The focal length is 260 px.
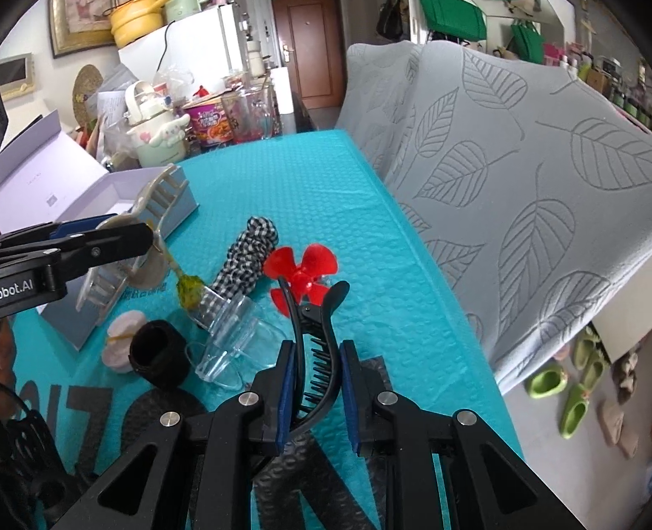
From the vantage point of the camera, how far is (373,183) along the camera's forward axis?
0.264 metres

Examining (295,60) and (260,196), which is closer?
(260,196)

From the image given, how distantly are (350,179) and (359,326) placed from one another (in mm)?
174

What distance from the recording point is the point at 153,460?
0.041 metres

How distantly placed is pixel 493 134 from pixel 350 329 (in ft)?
1.003

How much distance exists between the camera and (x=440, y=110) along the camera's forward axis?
32.3 centimetres

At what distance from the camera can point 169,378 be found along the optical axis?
0.428 ft

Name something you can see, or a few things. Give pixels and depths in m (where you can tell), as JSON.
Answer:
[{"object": "black toothed hair clip", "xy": [319, 329], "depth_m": 0.116}, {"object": "black band", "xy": [158, 350]}, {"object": "checked scrunchie", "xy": [249, 255], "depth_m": 0.188}, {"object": "box", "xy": [111, 189], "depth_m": 0.323}, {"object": "clear plastic clip", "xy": [234, 342]}, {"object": "red propeller", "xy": [300, 272], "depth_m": 0.166}]

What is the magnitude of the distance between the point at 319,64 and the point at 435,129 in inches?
146.10

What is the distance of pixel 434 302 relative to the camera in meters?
0.164

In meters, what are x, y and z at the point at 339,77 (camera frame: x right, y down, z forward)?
(0.214, -2.743, 3.108)

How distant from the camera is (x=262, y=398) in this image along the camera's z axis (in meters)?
0.074

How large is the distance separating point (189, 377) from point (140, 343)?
42mm

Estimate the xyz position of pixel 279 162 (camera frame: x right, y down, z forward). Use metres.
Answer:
(-0.060, -0.135, 0.324)

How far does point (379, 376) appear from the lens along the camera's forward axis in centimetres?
8.9

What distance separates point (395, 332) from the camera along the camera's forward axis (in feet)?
0.510

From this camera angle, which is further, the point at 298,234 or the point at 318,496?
the point at 298,234

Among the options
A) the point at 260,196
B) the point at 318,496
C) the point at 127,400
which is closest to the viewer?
the point at 318,496
